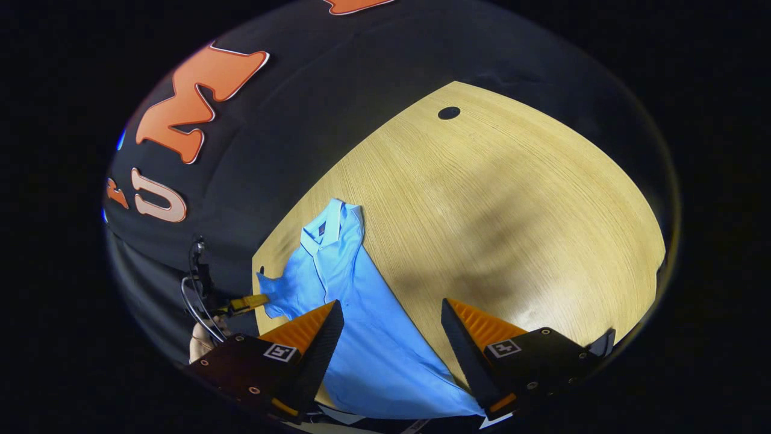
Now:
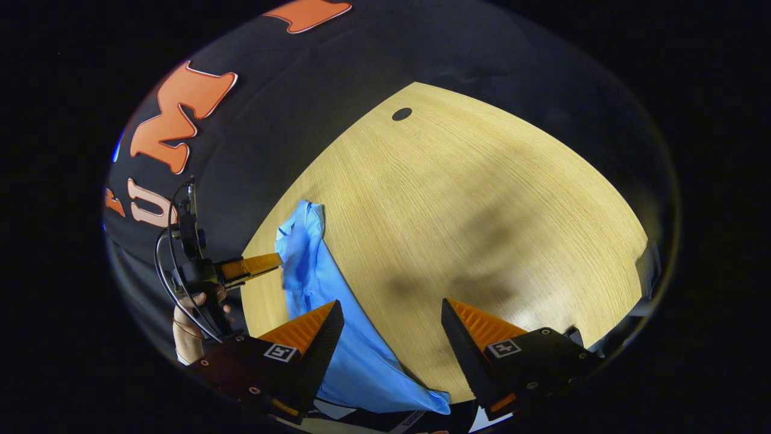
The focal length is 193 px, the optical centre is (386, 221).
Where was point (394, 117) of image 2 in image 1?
[440, 115]
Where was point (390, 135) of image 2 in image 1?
[439, 134]
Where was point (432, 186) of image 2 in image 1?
[496, 192]
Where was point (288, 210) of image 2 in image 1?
[314, 208]
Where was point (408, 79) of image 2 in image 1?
[447, 78]
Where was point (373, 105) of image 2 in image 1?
[411, 101]
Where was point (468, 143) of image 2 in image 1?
[528, 150]
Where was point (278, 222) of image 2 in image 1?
[302, 221]
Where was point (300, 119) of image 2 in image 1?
[336, 110]
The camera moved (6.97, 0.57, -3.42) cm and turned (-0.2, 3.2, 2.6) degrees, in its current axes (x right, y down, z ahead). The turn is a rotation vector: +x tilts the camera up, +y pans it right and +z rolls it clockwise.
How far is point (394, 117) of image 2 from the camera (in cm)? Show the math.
Match in image 1: (440, 115)
Lens distortion: too large to triangulate
Depth ≈ 41.0 cm
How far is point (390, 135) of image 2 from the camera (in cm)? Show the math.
Match in image 1: (439, 134)
Lens distortion: too large to triangulate
Depth ≈ 39.0 cm
